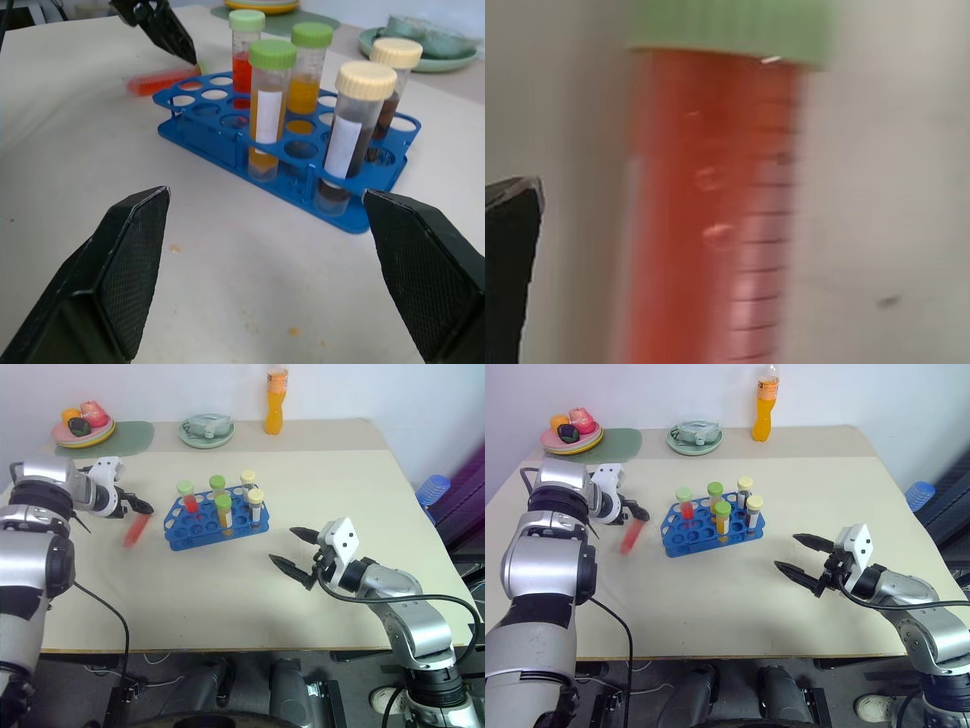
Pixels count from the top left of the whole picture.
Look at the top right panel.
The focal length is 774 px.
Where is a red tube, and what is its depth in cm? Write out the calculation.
Pixel: (717, 329)
Endpoints: (619, 284), (781, 294)
Apparent size = √((781 − 619)² + (294 − 284)²) = 162 px
True size ≈ 2.9 cm
Depth = focal length × true size / apparent size = 774 × 2.9 / 162 = 13.9 cm
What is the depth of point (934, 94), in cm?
15.5
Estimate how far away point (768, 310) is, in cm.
14.0
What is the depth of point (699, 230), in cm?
13.3
